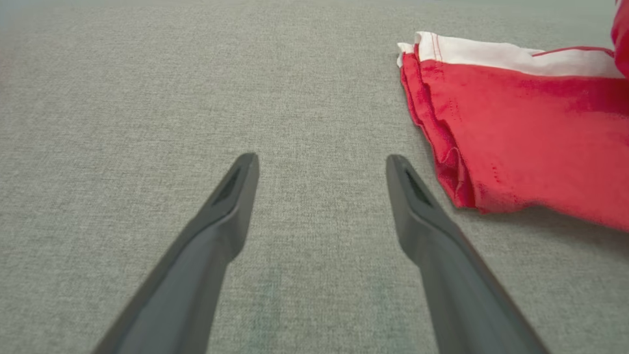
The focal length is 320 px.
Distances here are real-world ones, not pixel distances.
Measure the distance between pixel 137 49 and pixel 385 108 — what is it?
0.691 ft

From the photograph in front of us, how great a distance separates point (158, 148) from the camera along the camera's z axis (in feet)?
0.609

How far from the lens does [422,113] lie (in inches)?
7.84

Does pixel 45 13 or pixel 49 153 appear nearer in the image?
pixel 49 153

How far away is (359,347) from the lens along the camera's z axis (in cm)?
13.4

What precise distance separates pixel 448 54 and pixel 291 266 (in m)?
0.188

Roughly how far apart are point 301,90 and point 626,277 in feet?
0.679

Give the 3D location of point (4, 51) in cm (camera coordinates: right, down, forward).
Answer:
(-27.9, -11.2, 26.1)

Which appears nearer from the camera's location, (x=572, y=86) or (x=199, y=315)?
(x=199, y=315)

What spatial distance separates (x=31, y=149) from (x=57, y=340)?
0.389ft

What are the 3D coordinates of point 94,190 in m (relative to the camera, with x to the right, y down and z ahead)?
(-0.118, 0.008, 0.168)

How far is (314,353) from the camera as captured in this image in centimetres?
13.2

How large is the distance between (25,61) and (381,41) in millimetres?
304

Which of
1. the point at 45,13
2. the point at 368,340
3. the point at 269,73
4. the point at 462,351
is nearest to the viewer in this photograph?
the point at 462,351

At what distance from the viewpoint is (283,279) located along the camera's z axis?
14.6 centimetres

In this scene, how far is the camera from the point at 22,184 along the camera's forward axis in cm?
16.9

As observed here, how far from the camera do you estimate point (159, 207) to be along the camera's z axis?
0.536ft

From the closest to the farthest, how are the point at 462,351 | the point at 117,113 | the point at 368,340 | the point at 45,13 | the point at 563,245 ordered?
the point at 462,351 → the point at 368,340 → the point at 563,245 → the point at 117,113 → the point at 45,13

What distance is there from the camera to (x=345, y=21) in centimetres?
29.9

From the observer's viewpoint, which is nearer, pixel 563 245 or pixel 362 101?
pixel 563 245

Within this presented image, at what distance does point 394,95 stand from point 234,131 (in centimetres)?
11.4

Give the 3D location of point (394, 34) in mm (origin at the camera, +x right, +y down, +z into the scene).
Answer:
(74, -133, 283)

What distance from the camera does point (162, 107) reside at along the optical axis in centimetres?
20.8
